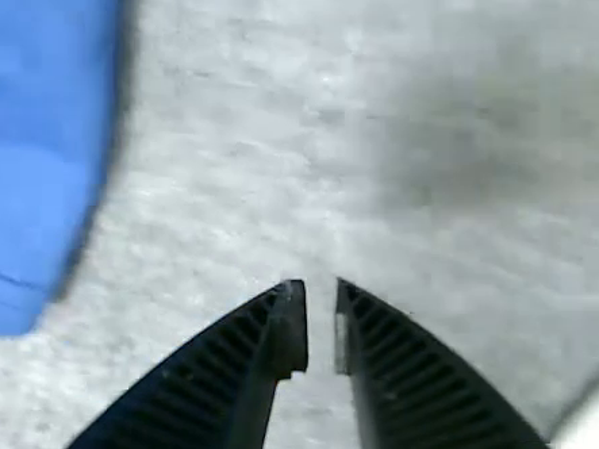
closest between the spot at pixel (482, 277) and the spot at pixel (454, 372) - The spot at pixel (454, 372).
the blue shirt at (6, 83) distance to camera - 14.2 cm.
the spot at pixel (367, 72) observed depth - 13.8 cm.
